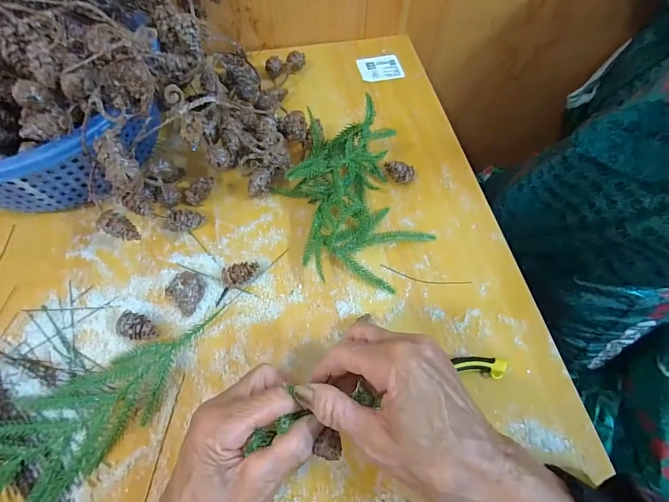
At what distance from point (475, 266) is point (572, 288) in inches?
9.51

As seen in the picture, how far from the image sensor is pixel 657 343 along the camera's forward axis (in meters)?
0.55

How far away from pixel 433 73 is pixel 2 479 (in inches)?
28.36

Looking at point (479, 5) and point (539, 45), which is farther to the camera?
point (539, 45)

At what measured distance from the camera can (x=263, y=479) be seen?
0.20 metres

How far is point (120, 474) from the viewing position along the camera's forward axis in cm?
28.4

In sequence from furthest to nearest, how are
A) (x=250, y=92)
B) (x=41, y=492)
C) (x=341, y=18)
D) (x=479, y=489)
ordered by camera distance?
1. (x=341, y=18)
2. (x=250, y=92)
3. (x=41, y=492)
4. (x=479, y=489)

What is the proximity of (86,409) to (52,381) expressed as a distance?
1.65 inches

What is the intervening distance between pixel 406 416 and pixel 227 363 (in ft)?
0.61

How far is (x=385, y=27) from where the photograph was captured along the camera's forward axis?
1.754 ft

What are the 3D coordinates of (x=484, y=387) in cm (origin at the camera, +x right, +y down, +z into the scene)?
(13.2, 12.0, 32.0)

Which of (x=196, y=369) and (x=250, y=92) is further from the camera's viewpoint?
(x=250, y=92)

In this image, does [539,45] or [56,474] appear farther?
[539,45]

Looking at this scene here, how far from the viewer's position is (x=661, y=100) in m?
0.30

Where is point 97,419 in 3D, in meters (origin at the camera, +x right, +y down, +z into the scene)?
(-0.194, 0.137, 0.298)

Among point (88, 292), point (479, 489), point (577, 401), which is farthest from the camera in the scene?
point (88, 292)

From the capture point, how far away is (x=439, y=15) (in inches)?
21.50

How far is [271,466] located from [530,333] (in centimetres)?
25.8

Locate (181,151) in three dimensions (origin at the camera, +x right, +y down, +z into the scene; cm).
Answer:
(-18.4, -12.0, 44.0)

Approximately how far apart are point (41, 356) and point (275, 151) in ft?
0.95

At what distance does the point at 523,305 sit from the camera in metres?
0.35

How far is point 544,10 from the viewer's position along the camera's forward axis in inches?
22.15

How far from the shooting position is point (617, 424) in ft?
1.85
